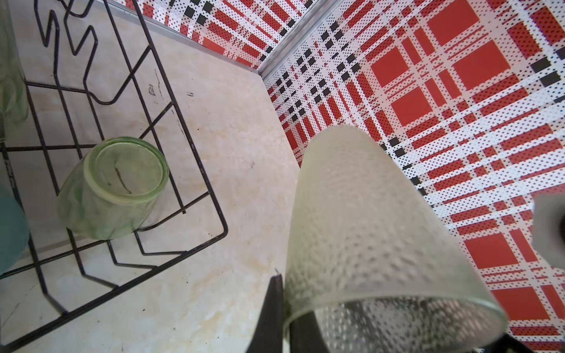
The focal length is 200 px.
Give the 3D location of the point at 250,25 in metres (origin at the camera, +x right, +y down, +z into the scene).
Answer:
(-0.104, -0.398, 0.567)

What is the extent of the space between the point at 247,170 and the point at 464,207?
517mm

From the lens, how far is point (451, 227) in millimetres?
488

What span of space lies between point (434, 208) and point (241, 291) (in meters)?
0.492

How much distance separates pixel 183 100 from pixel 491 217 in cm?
70.7

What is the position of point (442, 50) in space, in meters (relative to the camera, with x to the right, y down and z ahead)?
(0.360, -0.269, 0.458)

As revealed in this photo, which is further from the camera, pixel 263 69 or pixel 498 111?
pixel 263 69

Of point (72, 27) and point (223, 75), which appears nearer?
point (72, 27)

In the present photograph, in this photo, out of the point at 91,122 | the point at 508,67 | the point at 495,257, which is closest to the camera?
the point at 91,122

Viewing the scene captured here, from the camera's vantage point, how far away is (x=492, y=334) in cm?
8.9

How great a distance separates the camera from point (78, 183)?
168 mm

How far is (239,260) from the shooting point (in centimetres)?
35.4

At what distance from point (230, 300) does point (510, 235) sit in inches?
23.25

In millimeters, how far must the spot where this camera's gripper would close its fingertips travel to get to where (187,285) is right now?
251

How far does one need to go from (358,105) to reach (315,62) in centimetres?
19.6

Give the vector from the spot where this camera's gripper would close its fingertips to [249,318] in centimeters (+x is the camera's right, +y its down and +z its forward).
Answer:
(-6.1, 17.0, 23.2)

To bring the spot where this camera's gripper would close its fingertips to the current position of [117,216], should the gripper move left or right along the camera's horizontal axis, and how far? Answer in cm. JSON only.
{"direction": "left", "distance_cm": 15.6}

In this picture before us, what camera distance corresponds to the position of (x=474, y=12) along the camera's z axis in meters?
0.422

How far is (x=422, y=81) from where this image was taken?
1.598ft

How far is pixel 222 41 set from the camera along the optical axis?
0.572m

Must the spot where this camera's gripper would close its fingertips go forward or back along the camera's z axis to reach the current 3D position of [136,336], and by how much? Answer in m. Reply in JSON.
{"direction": "forward", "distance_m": 0.130}

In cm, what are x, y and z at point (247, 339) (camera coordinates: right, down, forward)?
(-6.2, 24.1, 31.2)

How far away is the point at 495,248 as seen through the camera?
0.447m

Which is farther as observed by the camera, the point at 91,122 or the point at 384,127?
the point at 384,127

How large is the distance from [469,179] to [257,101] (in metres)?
0.575

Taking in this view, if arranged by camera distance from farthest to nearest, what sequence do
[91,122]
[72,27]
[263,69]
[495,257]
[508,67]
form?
[263,69], [495,257], [508,67], [72,27], [91,122]

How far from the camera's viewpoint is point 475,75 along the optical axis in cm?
43.3
